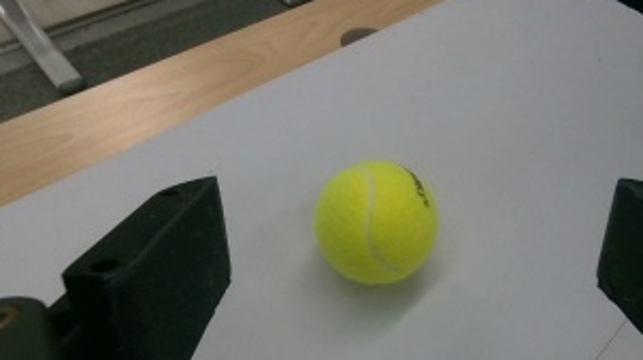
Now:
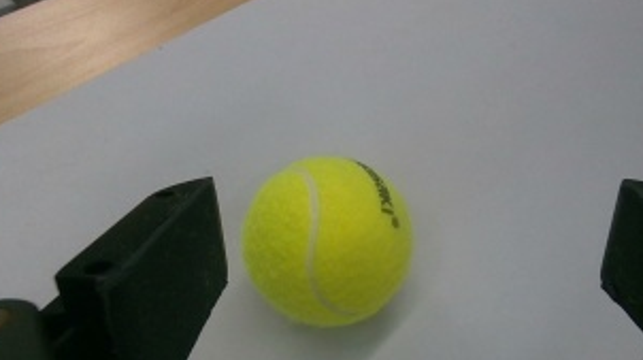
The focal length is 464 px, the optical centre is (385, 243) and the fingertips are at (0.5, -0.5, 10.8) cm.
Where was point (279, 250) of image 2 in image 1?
[346, 217]
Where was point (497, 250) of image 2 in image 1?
[504, 242]
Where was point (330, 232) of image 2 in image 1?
[382, 204]
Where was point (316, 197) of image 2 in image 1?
[372, 181]
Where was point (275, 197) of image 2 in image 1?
[342, 182]
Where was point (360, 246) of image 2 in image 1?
[403, 214]
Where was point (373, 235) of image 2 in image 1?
[412, 208]
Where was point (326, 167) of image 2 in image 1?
[379, 164]
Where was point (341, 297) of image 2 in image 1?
[389, 252]
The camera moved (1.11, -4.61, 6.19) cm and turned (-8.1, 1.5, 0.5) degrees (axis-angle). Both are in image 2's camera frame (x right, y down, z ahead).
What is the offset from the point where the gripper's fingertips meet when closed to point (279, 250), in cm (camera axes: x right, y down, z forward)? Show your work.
Same point in image 1: (346, 217)
Lens distortion: small
Corrected for the turn = (346, 217) rotated by (8.1, -1.5, -0.5) degrees = (332, 150)
Disparity in y = 150 - 250 = -100 px
Pixels from centre = 150 - 243 = -93 px
Depth = (focal length * move down - pixels from centre * move ahead) / disparity = (464 * (-4.61) - (-93) * 6.19) / (-100) = (-2139.04 - (-575.67)) / (-100) = -1563.37 / (-100) = 15.6 cm
Right of the camera = (x - centre x) * depth / focal length = (279 - 385) * 15.6 / 464 = -3.6 cm
Down from the camera = (y - centre y) * depth / focal length = (250 - 243) * 15.6 / 464 = 0.2 cm
Offset = (right, down, depth) - fingertips = (-3.6, 0.2, 15.6) - (0.5, -0.5, 10.8) = (-4.1, 0.7, 4.8) cm
Is that point where the fingertips would close? no
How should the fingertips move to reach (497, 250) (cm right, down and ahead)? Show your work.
Same point in image 1: (504, 242)
Lens distortion: small
Corrected for the turn = (504, 242) rotated by (8.1, -1.5, -0.5) degrees = (492, 175)
Disparity in y = 175 - 250 = -75 px
Pixels from centre = 175 - 243 = -68 px
Depth = (focal length * move down - pixels from centre * move ahead) / disparity = (464 * (-4.61) - (-68) * 6.19) / (-75) = (-2139.04 - (-420.92)) / (-75) = -1718.12 / (-75) = 22.9 cm
Right of the camera = (x - centre x) * depth / focal length = (497 - 385) * 22.9 / 464 = 5.5 cm
Down from the camera = (y - centre y) * depth / focal length = (250 - 243) * 22.9 / 464 = 0.3 cm
Offset = (right, down, depth) - fingertips = (5.5, 0.3, 22.9) - (0.5, -0.5, 10.8) = (5.0, 0.8, 12.1) cm
Is that point where the fingertips would close? no
